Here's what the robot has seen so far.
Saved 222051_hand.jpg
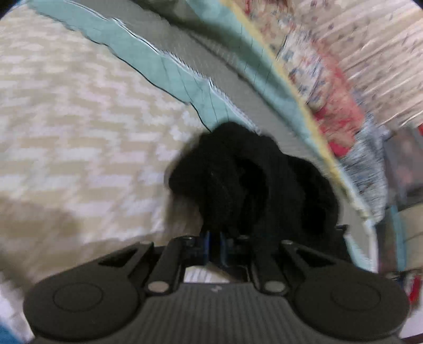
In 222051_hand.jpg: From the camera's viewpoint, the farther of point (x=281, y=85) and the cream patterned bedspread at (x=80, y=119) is point (x=281, y=85).
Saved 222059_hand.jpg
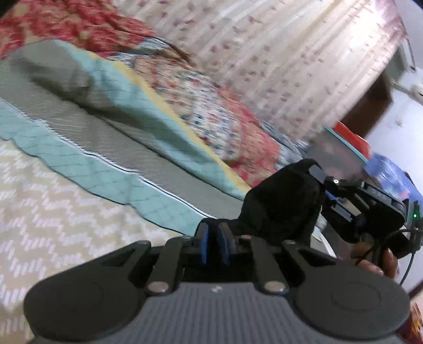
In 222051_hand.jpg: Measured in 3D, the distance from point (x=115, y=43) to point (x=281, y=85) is 33 centimetres.
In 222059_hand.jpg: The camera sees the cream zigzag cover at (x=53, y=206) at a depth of 18 centimetres.
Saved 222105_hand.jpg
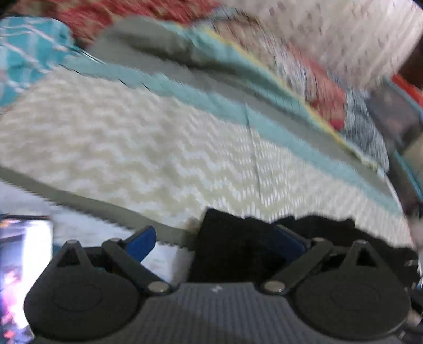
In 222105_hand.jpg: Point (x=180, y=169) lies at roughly 25 centimetres from the camera.
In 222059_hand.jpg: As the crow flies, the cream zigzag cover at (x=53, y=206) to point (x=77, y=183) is 6 centimetres.
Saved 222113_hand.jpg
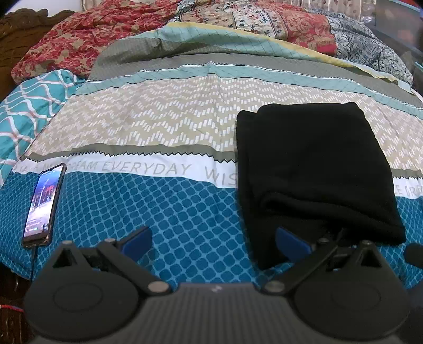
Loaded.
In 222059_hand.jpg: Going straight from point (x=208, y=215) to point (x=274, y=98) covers 105 centimetres.
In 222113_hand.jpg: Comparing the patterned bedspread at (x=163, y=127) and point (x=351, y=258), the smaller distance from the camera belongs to point (x=351, y=258).
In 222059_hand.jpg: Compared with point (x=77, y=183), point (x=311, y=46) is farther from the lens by 71 centimetres.
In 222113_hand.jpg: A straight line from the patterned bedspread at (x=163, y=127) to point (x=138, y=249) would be 23 centimetres long.
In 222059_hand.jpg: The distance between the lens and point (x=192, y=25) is 78 centimetres.
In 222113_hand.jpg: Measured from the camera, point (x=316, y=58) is 49 centimetres away.
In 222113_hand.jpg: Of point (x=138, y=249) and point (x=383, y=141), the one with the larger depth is point (x=383, y=141).
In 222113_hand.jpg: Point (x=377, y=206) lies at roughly 16 centimetres from the camera.
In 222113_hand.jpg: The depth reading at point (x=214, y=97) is 36 centimetres.
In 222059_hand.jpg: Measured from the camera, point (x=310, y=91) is 116 centimetres away.
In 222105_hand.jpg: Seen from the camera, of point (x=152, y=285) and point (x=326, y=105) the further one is point (x=326, y=105).
